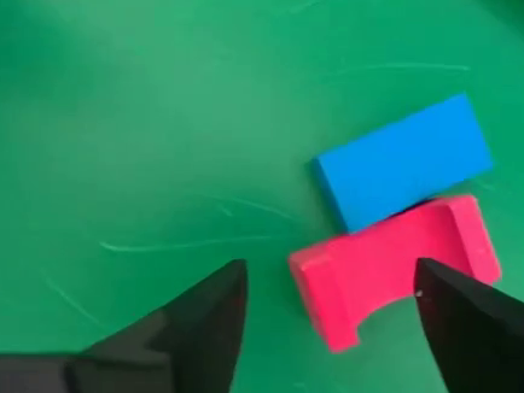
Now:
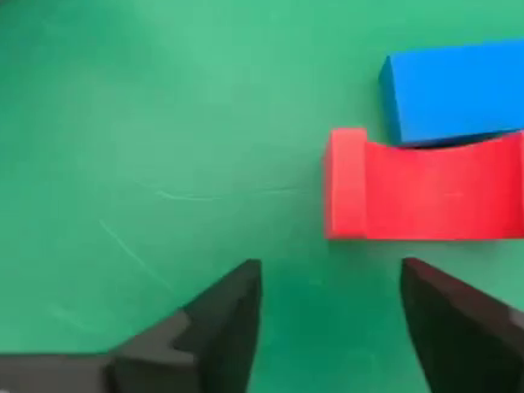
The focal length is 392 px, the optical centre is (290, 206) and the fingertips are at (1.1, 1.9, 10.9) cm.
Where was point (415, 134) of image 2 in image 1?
[360, 220]
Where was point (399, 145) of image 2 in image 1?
[348, 233]
